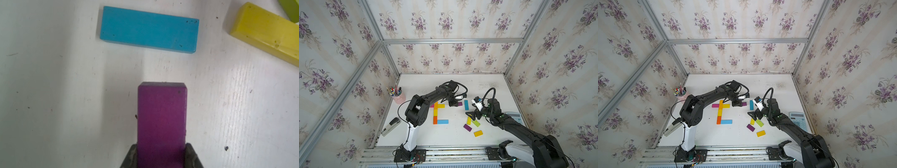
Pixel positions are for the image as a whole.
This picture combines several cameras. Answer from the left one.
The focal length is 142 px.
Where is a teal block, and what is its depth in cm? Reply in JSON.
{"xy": [149, 29], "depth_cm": 13.1}
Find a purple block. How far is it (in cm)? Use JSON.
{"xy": [161, 132], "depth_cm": 8.3}
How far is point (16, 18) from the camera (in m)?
0.144
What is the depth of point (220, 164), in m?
0.145
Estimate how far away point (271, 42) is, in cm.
13.2
